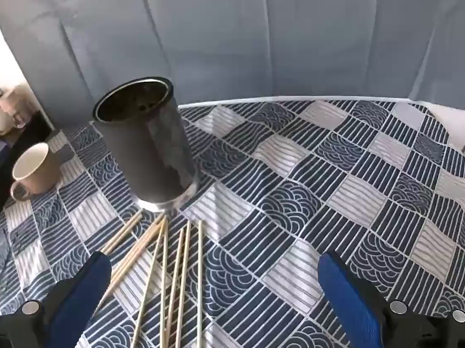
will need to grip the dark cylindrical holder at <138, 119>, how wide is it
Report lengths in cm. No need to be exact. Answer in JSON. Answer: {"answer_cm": 10}
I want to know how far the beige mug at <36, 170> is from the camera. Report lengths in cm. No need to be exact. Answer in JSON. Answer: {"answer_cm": 40}
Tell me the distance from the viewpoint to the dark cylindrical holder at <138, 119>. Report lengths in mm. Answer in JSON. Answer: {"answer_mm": 268}
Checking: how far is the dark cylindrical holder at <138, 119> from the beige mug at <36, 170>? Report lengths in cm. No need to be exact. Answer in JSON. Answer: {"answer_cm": 29}
